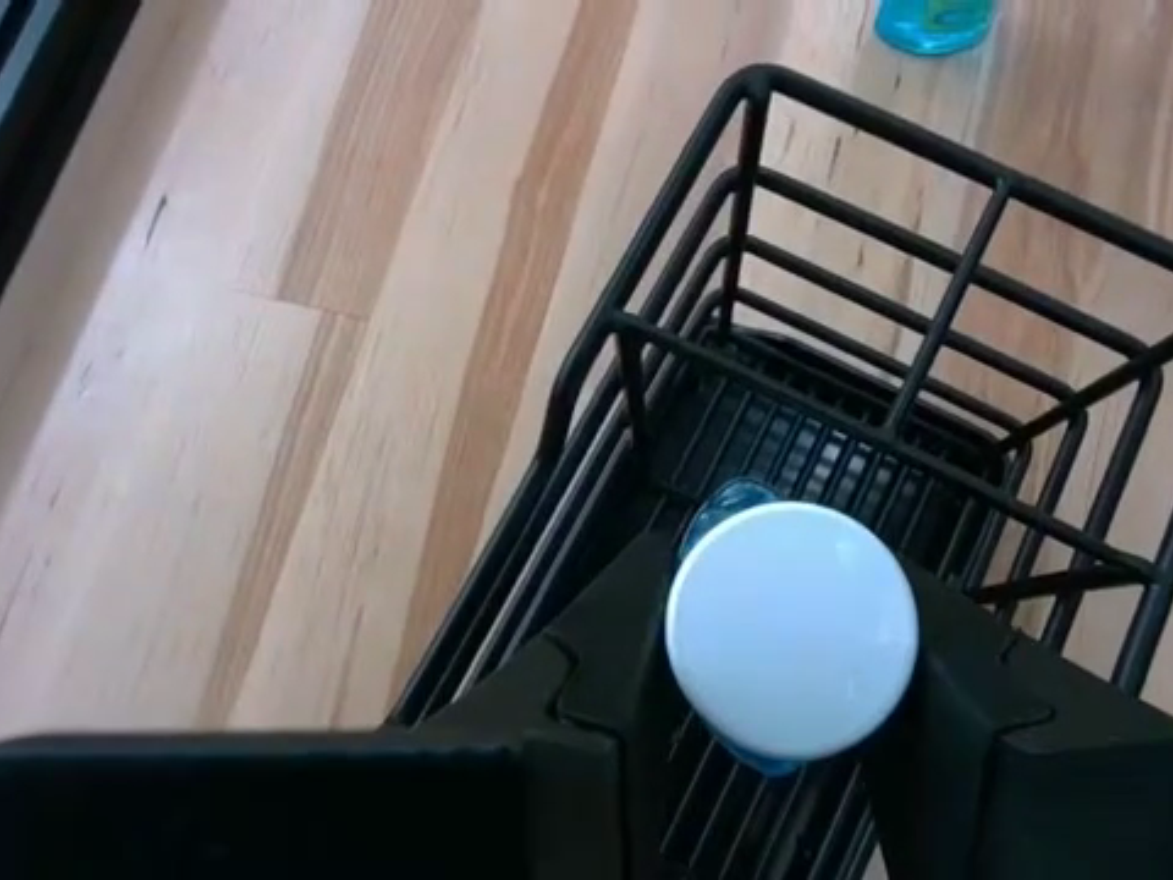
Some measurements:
[INFO] the white cap at (790, 629) breadth: 2.4 centimetres
[INFO] the white cap at (790, 629) z-depth: 7.6 centimetres
